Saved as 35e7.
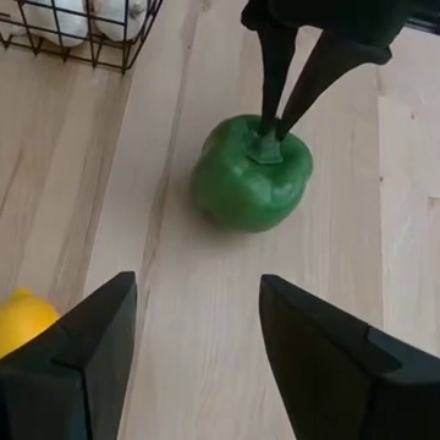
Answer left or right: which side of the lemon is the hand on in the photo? Right.
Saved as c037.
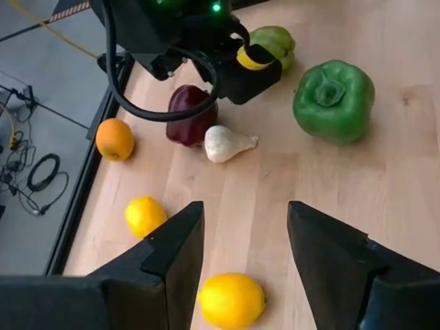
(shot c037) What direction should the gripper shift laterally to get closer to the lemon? Left.
